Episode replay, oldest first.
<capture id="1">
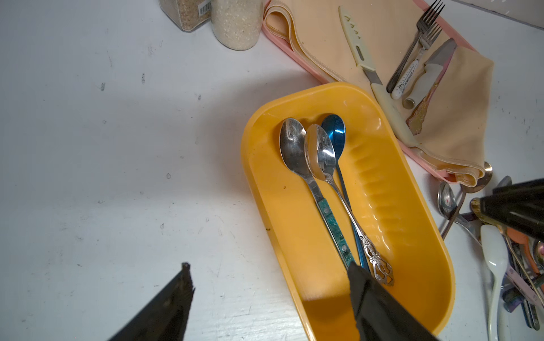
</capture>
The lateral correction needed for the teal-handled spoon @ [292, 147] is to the right.
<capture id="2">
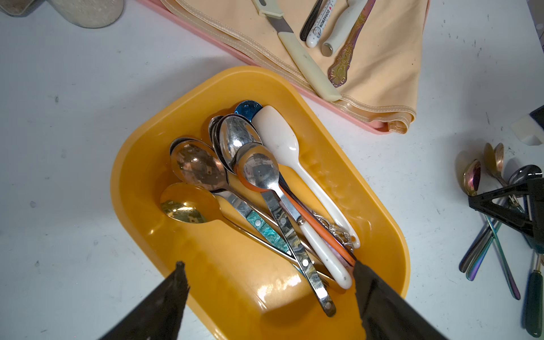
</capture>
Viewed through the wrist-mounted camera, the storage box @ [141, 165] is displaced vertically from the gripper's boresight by 2.1 centimeters up.
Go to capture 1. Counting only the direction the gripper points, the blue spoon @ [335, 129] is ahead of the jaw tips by 15.5 centimeters.
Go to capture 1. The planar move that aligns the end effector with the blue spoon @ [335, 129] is 7.8 centimeters right and 2.3 centimeters up.
